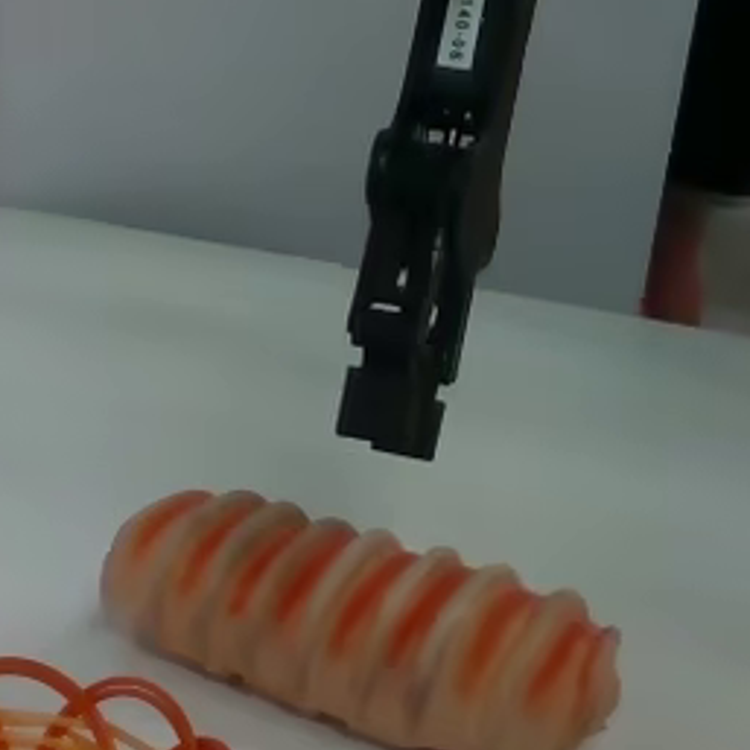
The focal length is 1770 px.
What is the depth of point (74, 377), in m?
0.688
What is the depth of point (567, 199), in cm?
95.3
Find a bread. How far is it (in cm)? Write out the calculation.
Location: (442, 655)
Edge pixels: (109, 557), (613, 705)
Size in pixels = √((613 − 109)² + (705 − 557)²) = 525 px
Real size ≈ 14.0 cm
Distance = focal length × real size / size in pixels = 1770 × 14.0 / 525 = 47.2 cm
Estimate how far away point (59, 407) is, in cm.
65.4
